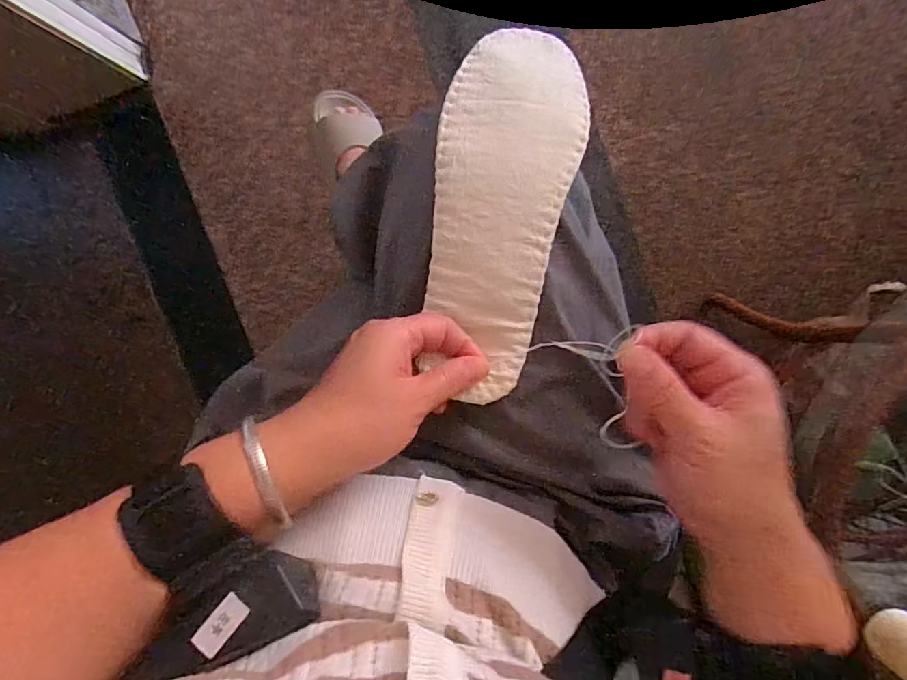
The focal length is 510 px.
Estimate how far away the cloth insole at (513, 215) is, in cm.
31.1
